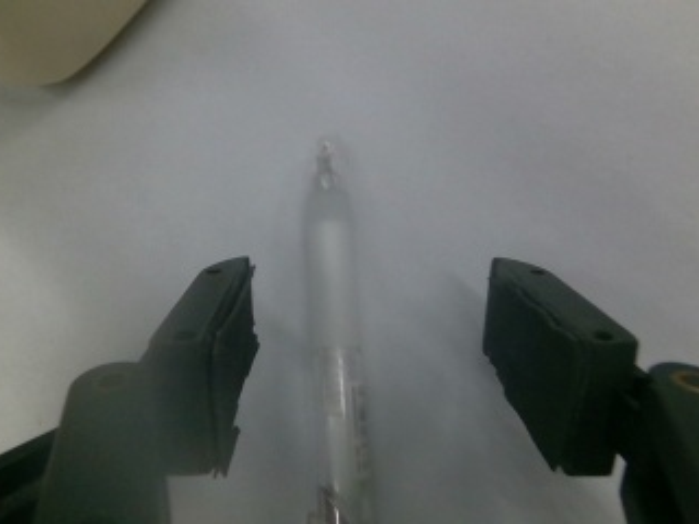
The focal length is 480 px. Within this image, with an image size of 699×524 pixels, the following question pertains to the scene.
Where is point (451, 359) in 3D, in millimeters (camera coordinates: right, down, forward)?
(24, 23, 116)

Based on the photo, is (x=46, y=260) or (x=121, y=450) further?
(x=46, y=260)

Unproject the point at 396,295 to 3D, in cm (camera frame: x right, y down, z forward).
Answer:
(1.2, 0.8, 12.0)

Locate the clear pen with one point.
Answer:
(335, 328)

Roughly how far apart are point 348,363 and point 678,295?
0.269ft

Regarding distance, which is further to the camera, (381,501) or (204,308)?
(381,501)

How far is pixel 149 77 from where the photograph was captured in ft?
0.441

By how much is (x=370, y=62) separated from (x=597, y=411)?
105 millimetres

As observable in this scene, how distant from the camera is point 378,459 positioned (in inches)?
4.40

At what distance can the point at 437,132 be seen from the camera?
0.129 meters

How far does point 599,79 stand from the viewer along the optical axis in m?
0.132

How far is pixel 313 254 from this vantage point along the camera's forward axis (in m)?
0.122

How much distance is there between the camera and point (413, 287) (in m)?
0.120

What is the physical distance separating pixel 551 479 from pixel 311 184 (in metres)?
0.091

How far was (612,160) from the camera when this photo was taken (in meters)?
0.127

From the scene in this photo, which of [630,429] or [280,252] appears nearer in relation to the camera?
[630,429]

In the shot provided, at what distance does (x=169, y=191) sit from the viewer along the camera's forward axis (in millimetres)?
127
